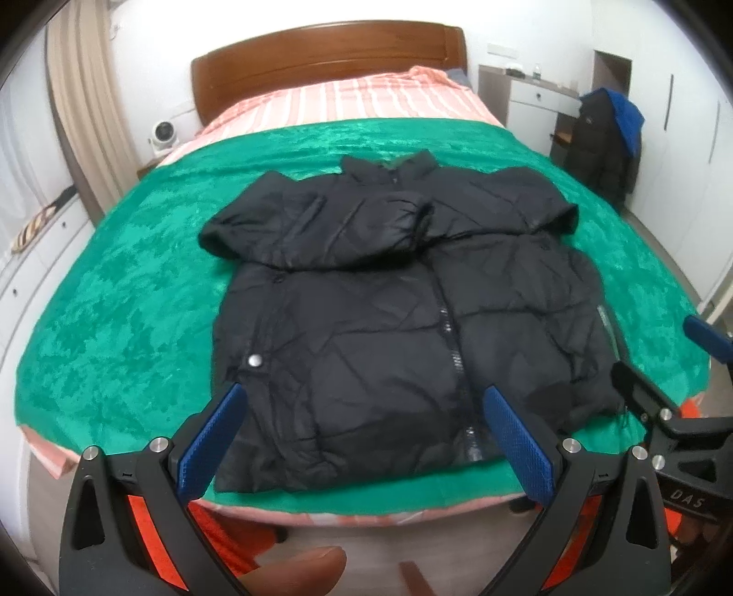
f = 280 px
Prompt: Please compare the black puffer jacket located at [390, 303] and point [247, 98] and say which is nearer to the camera.
Response: the black puffer jacket located at [390, 303]

Prompt: Which of point [435, 102] and point [199, 217] is at the front, depth-wise?
Response: point [199, 217]

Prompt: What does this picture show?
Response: A black padded jacket lies on a green-covered bed with its sleeves laid across its chest, as blue-padded grippers reach in from the bottom and right edges.

Prompt: Which has more distance from the camera: point [263, 79] or point [257, 225]?
Response: point [263, 79]

Prompt: I'd like the distance from the camera to point [511, 342]. In m, please.
Response: approx. 0.249 m

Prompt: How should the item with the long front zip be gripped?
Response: Pinch the fabric at its edges, keeping clear of the zip.

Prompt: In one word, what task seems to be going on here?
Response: Folding

